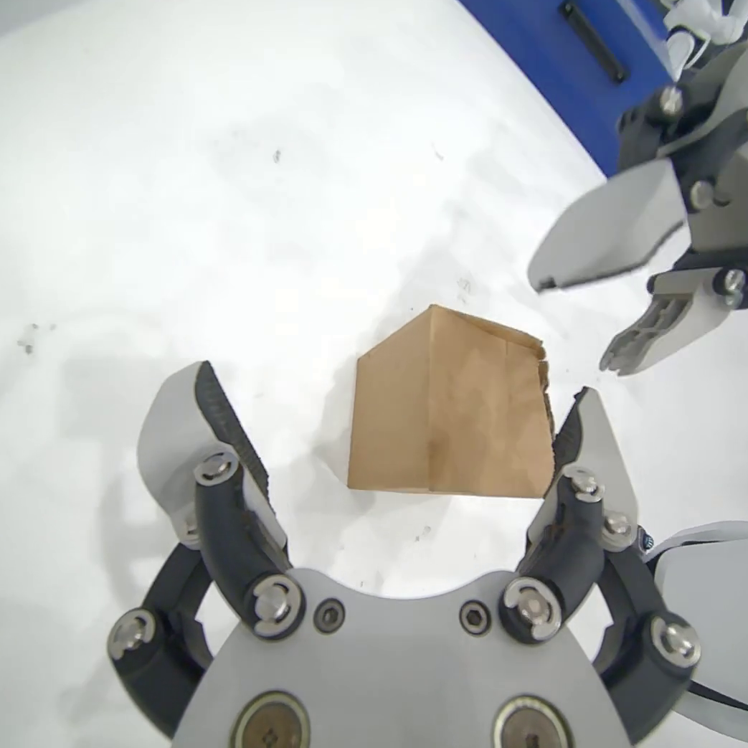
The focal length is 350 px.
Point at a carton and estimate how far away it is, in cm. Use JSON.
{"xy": [450, 415], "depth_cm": 14.3}
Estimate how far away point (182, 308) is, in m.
0.173
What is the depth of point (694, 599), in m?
0.360
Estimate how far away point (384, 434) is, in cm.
16.6
